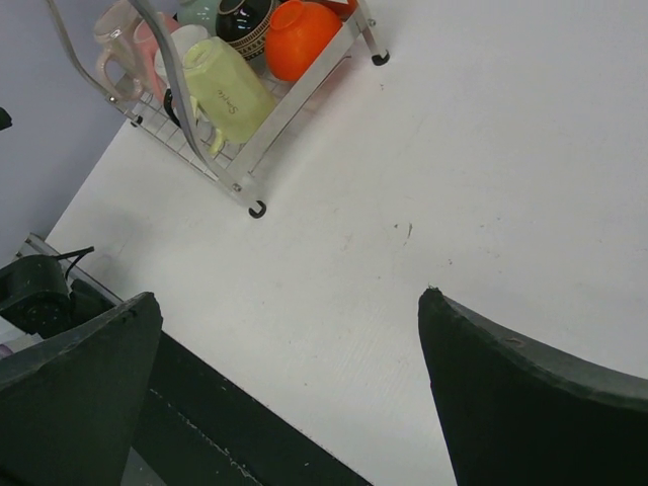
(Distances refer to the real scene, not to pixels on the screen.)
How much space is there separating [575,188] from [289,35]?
0.36 meters

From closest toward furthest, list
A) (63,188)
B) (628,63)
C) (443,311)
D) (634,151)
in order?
1. (443,311)
2. (634,151)
3. (628,63)
4. (63,188)

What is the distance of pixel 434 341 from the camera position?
13.3 cm

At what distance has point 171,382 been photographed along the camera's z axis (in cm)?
51.0

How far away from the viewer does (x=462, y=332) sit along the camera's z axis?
0.11 meters

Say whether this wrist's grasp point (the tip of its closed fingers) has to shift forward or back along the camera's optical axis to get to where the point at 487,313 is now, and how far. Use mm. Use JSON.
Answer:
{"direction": "forward", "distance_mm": 258}

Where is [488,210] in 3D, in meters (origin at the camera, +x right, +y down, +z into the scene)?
(0.162, -0.033, 0.447)

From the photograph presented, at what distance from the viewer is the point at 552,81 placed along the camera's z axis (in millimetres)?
480

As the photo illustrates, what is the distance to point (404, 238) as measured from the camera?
1.543 ft

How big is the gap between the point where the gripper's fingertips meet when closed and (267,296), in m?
0.37

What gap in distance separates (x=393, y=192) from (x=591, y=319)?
224 millimetres

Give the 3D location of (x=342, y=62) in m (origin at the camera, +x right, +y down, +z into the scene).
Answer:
(0.025, -0.256, 0.622)

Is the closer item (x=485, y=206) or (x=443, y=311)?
(x=443, y=311)

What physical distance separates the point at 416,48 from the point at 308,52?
0.15 metres

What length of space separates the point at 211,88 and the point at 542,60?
36.6 cm

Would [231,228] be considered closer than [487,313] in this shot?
No

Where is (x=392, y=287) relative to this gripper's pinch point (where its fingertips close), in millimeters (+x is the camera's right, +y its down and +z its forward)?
(81, 26, 304)

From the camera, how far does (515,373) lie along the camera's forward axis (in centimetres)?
8.7

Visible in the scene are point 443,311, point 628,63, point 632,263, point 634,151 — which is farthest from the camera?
point 628,63

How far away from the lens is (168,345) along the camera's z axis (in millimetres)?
534

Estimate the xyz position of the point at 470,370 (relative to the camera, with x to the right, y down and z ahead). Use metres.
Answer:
(0.035, 0.031, 0.108)

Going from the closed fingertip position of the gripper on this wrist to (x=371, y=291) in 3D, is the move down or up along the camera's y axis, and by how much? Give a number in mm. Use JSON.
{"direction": "down", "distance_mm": 31}

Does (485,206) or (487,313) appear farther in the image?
(485,206)

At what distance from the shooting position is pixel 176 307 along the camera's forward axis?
21.90 inches

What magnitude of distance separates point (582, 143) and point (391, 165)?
18.8 cm

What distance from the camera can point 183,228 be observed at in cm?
61.2

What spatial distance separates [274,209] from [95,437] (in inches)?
18.56
